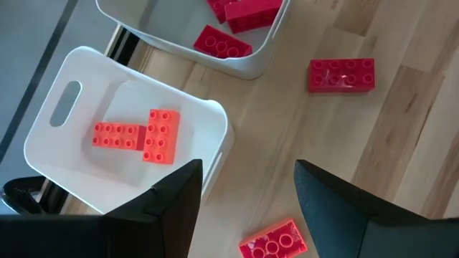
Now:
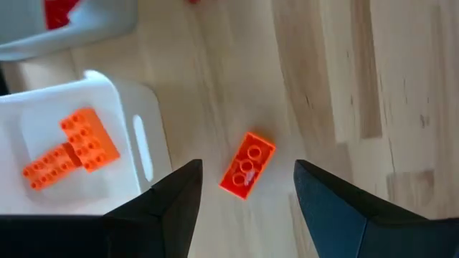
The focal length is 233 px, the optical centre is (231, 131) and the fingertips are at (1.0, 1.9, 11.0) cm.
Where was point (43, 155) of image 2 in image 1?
[119, 123]
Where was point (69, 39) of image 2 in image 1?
[202, 59]
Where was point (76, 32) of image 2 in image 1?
[213, 61]
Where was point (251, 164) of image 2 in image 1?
[277, 247]
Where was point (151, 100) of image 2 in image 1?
[231, 141]
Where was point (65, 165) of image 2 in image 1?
[129, 143]
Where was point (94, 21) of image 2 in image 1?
[235, 65]
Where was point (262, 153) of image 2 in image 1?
[292, 244]
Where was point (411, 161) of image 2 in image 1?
out of view
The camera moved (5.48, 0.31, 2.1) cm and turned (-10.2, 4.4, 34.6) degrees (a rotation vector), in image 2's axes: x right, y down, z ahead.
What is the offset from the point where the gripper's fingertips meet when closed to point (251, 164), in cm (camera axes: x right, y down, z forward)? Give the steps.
Same point in image 1: (277, 247)
Lens distortion: small
Corrected for the turn = (277, 247) rotated by (10.2, -4.4, -34.6) degrees = (299, 162)
Disparity in x = 299 - 251 = 48 px
Pixels from centre = 299 - 231 = 68 px
Depth = (focal length * move right - pixels from centre * move ahead) / disparity = (233 * 5.48 - 68 * 2.1) / 48 = (1276.84 - 142.8) / 48 = 1134.04 / 48 = 23.6 cm
Right of the camera = (x - centre x) * depth / focal length = (251 - 231) * 23.6 / 233 = 2.0 cm
Down from the camera = (y - centre y) * depth / focal length = (164 - 131) * 23.6 / 233 = 3.3 cm
From the fingertips = (right, down, depth) - fingertips = (2.0, 3.3, 23.6) - (1.0, 1.9, 11.0) = (1.0, 1.4, 12.6) cm
Between the fingers? no
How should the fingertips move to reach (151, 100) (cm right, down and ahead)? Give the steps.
Same point in image 1: (231, 141)
Lens distortion: small
Corrected for the turn = (231, 141) rotated by (10.2, -4.4, -34.6) degrees = (208, 105)
Disparity in x = 208 - 151 = 57 px
Pixels from centre = 208 - 231 = -23 px
Depth = (focal length * move right - pixels from centre * move ahead) / disparity = (233 * 5.48 - (-23) * 2.1) / 57 = (1276.84 - (-48.3)) / 57 = 1325.14 / 57 = 23.2 cm
Right of the camera = (x - centre x) * depth / focal length = (151 - 231) * 23.2 / 233 = -8.0 cm
Down from the camera = (y - centre y) * depth / focal length = (100 - 131) * 23.2 / 233 = -3.1 cm
From the fingertips = (right, down, depth) - fingertips = (-8.0, -3.1, 23.2) - (1.0, 1.9, 11.0) = (-9.0, -5.0, 12.2) cm
Between the fingers? no
